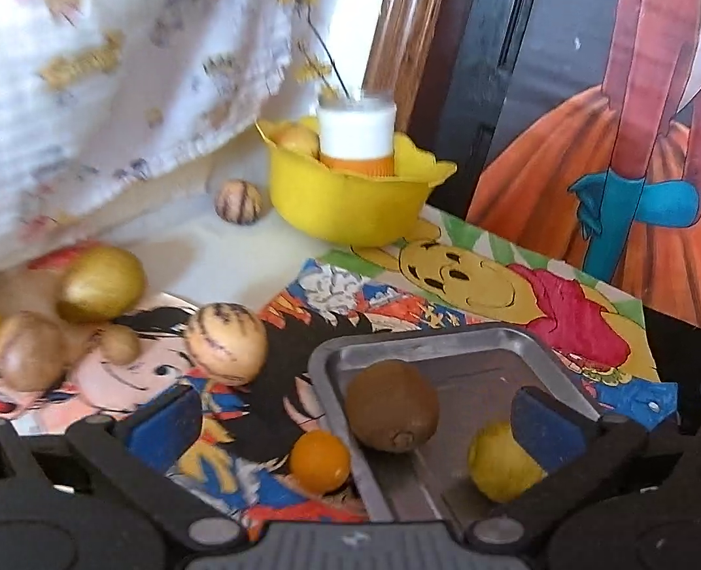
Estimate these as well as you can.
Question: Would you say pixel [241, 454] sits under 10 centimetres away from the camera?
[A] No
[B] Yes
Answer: A

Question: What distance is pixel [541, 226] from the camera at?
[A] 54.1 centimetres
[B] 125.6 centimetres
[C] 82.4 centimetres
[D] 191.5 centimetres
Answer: C

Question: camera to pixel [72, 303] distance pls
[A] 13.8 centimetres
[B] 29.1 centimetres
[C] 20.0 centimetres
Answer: B

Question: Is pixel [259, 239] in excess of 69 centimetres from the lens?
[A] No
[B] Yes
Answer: A

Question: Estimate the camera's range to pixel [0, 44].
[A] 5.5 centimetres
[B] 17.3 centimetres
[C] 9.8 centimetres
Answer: B

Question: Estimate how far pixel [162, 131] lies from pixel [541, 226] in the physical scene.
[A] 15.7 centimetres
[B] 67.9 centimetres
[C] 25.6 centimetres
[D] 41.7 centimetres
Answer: B

